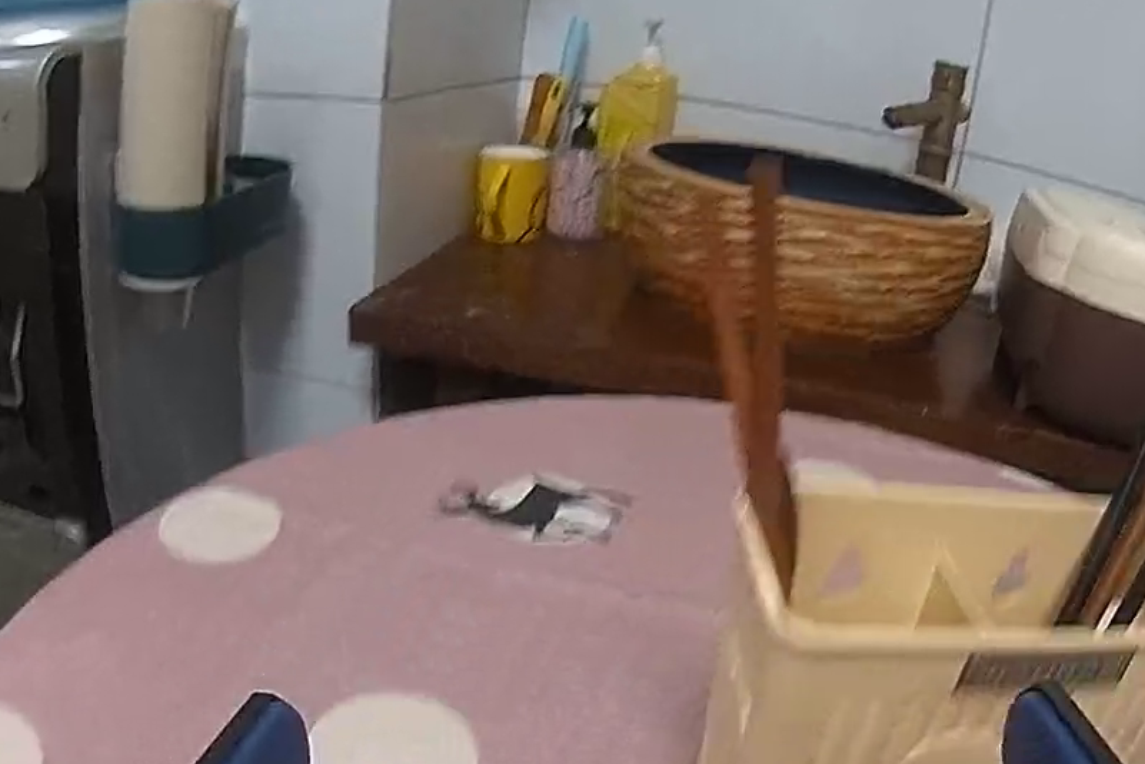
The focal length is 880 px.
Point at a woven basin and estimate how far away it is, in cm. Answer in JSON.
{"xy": [879, 256], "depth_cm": 72.0}
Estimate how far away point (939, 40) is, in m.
0.998
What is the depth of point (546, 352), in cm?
75.1
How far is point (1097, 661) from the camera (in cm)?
20.3
